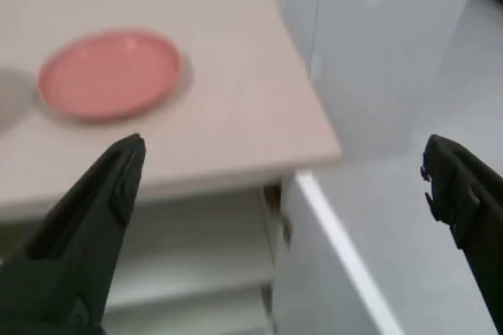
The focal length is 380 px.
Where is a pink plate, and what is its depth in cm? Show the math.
Location: (114, 70)
Edges: (38, 89), (180, 61)
Apparent size = sqrt((180 - 38)^2 + (89 - 61)^2) = 145 px
True size: about 16.4 cm
Depth = focal length * true size / apparent size = 380 * 16.4 / 145 = 43.0 cm
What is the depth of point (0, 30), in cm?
54.9
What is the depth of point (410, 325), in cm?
100.9
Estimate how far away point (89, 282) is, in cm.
8.4
